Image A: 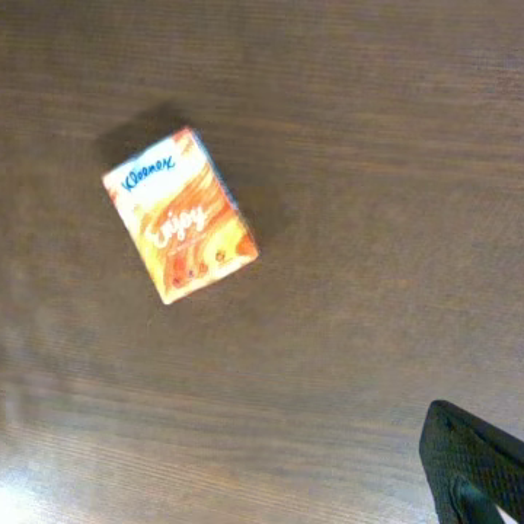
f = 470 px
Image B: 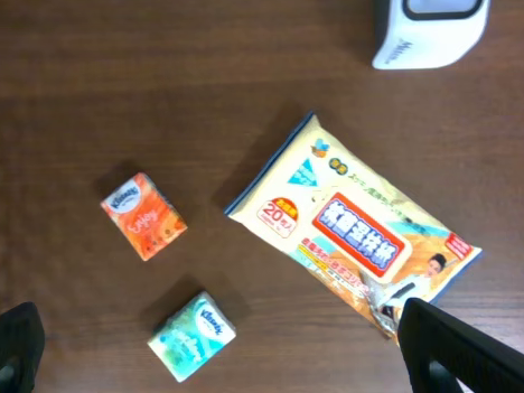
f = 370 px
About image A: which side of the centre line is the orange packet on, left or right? left
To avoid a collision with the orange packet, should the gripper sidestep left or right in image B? right
